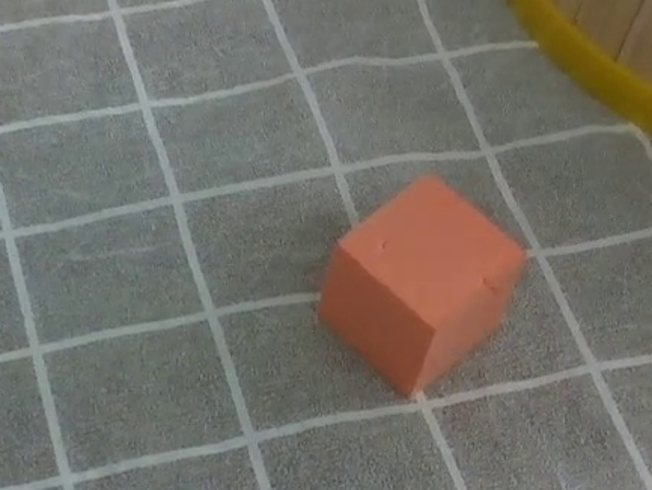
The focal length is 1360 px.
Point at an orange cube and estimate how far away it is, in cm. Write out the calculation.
Position in the image: (420, 282)
Endpoints: (354, 348), (486, 216)
Span in pixels = √((486 − 354)² + (348 − 216)²) = 187 px
True span ≈ 4.7 cm
Distance = focal length × true span / span in pixels = 1360 × 4.7 / 187 = 34.2 cm
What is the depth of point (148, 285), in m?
0.366
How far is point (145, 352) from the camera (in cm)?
35.4
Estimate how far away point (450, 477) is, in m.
0.341
